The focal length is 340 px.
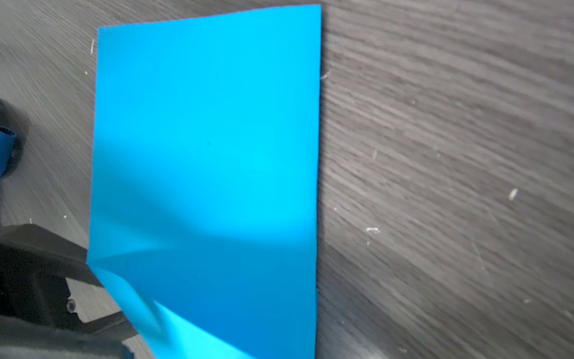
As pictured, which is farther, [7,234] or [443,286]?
[7,234]

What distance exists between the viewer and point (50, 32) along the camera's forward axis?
0.29 m

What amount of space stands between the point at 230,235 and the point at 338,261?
45mm

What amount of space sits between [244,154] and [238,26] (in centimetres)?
5.3

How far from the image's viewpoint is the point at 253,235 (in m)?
0.14

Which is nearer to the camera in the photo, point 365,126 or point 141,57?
point 365,126

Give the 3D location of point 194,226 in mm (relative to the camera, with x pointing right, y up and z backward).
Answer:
(-39, -19, -142)

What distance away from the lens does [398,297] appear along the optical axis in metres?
0.11

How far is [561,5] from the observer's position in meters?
0.10

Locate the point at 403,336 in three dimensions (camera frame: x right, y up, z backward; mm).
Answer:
(38, -49, -108)

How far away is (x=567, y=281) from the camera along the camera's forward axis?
86 millimetres

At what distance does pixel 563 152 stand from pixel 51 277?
192mm

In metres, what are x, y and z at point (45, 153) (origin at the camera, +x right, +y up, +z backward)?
(-0.200, 0.019, -0.283)

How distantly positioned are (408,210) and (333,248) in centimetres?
3.1

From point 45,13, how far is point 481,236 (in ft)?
1.18

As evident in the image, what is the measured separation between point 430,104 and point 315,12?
5.8 centimetres

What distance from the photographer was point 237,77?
149mm

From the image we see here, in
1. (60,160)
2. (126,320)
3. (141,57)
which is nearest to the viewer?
(126,320)

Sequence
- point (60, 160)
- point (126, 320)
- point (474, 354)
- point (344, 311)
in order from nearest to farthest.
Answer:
point (474, 354) < point (344, 311) < point (126, 320) < point (60, 160)

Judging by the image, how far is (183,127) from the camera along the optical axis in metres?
0.15

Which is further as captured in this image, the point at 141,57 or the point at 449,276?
the point at 141,57

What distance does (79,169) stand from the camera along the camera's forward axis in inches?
9.75

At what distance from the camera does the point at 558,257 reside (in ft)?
0.29
